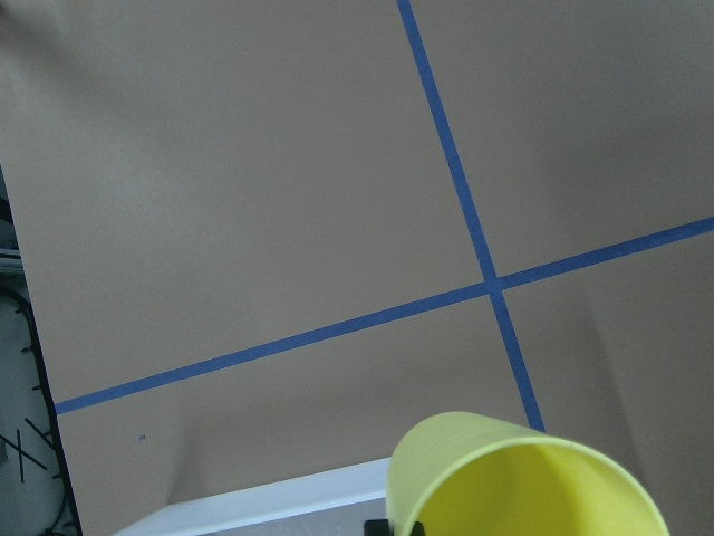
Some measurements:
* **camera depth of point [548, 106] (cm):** 36.2
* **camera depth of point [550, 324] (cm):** 35.8
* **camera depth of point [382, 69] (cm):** 38.2
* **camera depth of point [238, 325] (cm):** 39.7
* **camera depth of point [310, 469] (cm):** 38.4
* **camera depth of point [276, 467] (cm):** 38.9
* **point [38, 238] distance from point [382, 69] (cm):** 31.0
